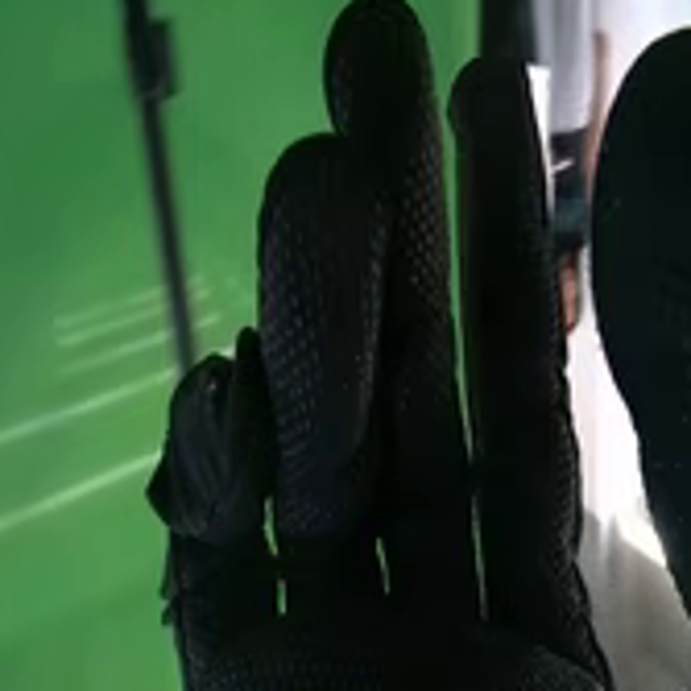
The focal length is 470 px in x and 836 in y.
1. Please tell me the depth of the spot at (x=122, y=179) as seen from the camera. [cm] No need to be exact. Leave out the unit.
111
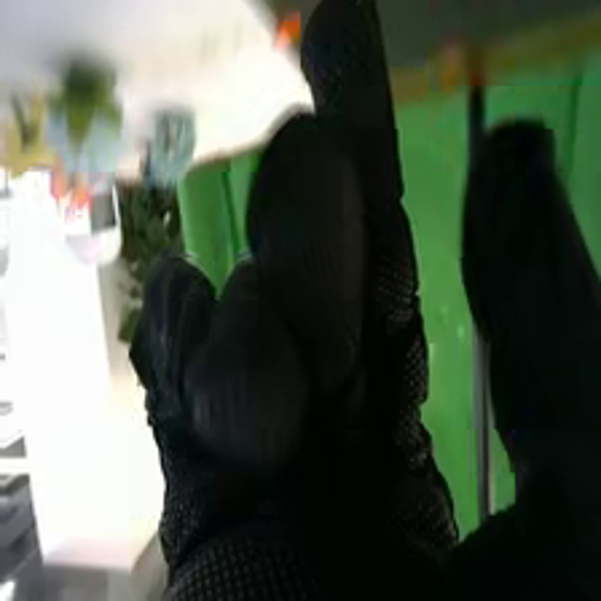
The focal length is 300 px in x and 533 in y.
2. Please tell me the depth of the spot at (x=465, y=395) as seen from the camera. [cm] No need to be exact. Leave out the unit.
125
